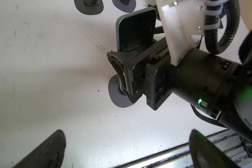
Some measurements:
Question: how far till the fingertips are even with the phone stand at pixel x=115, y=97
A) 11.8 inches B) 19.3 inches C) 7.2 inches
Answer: C) 7.2 inches

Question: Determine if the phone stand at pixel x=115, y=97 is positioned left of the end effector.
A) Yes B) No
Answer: A) Yes

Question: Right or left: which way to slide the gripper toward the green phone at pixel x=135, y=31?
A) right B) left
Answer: A) right

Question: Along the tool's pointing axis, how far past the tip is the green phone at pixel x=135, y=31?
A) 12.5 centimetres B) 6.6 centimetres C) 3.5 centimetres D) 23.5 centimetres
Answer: A) 12.5 centimetres

